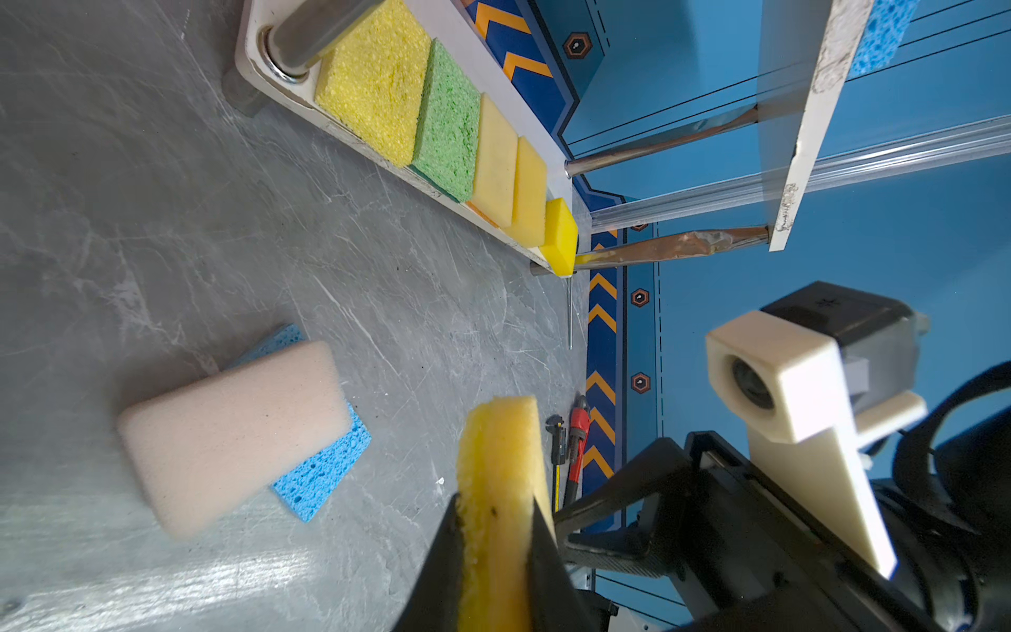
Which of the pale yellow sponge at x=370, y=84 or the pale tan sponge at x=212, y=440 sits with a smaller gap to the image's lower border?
the pale tan sponge
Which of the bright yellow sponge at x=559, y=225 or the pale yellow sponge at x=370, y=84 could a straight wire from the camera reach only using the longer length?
the bright yellow sponge
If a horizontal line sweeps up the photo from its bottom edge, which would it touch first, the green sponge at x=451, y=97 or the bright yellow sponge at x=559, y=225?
the bright yellow sponge
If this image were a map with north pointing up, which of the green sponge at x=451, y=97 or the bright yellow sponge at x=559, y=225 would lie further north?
the green sponge
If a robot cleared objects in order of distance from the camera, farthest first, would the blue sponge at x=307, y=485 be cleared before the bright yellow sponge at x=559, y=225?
no
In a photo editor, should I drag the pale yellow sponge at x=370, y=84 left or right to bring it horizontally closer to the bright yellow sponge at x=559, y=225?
right
